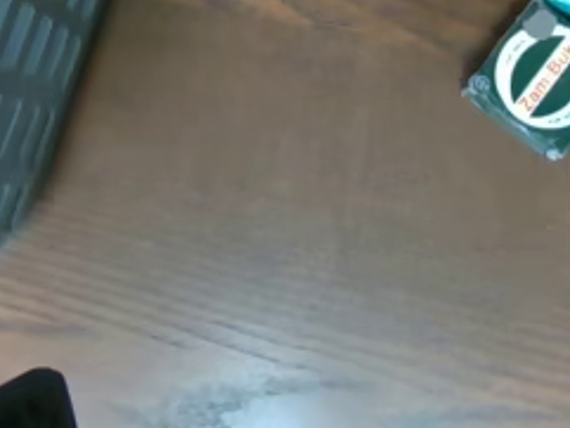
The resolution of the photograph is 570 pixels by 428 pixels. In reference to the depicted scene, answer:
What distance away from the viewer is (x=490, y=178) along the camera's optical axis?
0.406 meters

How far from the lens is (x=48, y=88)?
1.256ft

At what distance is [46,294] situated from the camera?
0.435m

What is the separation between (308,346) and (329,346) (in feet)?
0.037

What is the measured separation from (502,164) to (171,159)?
0.177 m

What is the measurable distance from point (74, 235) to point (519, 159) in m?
0.239

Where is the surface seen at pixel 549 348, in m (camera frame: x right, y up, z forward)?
(0.143, -0.074, 0.404)

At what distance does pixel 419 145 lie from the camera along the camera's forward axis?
41.1 centimetres

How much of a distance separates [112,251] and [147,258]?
0.061 ft

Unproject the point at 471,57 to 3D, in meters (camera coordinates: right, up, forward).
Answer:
(0.102, 0.085, 0.407)

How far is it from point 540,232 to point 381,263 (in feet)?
0.288

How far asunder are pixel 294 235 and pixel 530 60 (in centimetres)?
15.5

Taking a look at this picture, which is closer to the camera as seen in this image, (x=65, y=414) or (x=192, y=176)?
(x=65, y=414)

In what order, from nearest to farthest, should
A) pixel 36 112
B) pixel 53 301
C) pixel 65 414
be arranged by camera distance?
pixel 65 414 < pixel 36 112 < pixel 53 301

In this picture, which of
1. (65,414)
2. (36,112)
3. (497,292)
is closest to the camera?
(65,414)

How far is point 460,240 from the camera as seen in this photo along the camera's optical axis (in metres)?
0.409

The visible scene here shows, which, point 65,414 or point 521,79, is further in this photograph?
point 521,79

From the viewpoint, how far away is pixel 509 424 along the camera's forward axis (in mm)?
407

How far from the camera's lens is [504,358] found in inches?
16.01

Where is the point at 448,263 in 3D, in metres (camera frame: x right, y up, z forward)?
(0.088, -0.027, 0.410)

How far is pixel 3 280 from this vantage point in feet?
1.435

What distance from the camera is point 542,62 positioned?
37.7 cm

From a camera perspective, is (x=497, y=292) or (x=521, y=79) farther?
(x=497, y=292)
